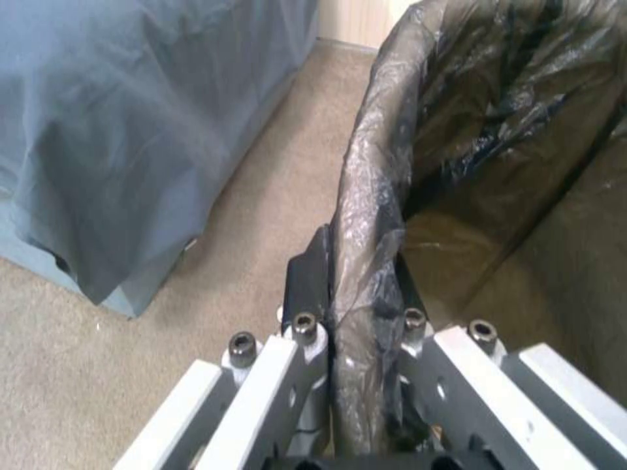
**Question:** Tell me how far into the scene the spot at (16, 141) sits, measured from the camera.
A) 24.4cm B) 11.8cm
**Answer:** A) 24.4cm

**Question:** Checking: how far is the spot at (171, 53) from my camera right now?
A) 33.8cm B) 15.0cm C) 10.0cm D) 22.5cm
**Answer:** A) 33.8cm

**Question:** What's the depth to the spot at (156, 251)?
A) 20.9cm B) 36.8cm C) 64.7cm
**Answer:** B) 36.8cm

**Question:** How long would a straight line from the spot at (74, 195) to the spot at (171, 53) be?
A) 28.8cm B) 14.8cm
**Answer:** B) 14.8cm

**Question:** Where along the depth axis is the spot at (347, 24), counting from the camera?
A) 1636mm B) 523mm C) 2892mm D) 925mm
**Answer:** D) 925mm

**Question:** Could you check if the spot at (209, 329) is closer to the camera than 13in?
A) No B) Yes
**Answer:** A) No

